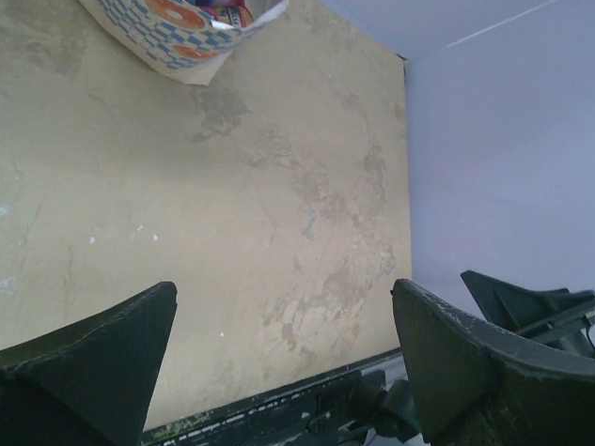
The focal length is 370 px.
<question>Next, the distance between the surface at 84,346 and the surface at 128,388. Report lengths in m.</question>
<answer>0.029 m</answer>
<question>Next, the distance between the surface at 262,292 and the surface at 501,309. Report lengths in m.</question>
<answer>0.327 m</answer>
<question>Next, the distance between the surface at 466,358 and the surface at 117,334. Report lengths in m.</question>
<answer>0.090 m</answer>
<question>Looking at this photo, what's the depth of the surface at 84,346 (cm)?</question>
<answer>8.4 cm</answer>
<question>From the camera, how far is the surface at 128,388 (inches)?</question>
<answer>4.2 in</answer>
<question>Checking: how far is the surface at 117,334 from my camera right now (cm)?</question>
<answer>10.0 cm</answer>
